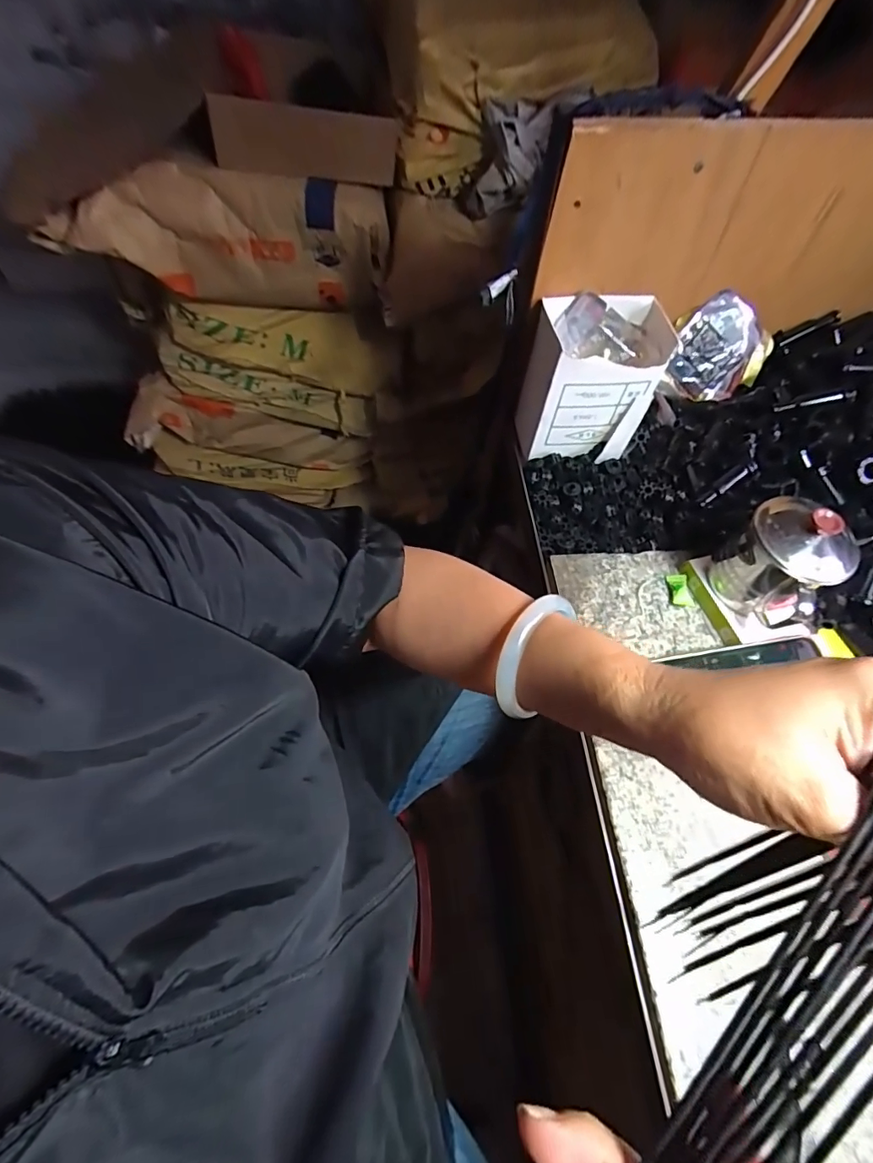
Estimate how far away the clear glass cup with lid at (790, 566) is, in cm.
41.8
